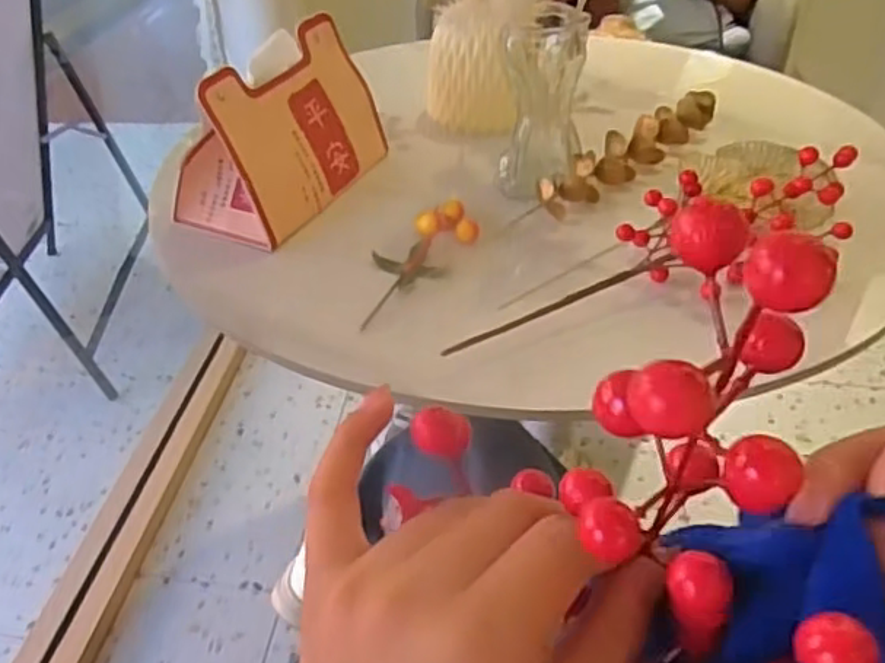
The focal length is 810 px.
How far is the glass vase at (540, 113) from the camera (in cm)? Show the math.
Endpoints: (549, 2), (536, 197)
Physical span: about 16.7 cm
Span in pixels = sqrt((549 - 536)^2 + (197 - 2)^2) = 195 px
Distance = focal length * physical span / span in pixels = 810 * 16.7 / 195 = 69.4 cm
